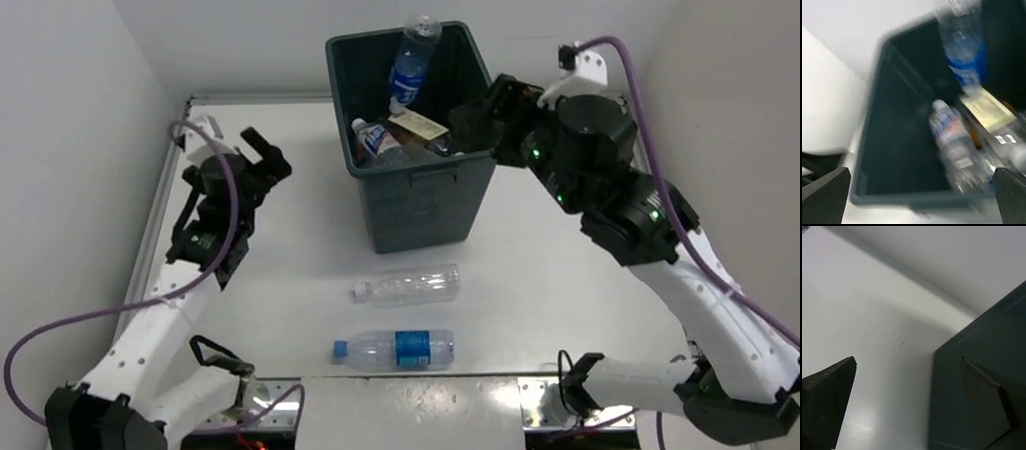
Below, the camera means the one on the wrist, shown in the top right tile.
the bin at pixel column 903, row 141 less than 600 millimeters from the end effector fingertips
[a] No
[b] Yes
[b] Yes
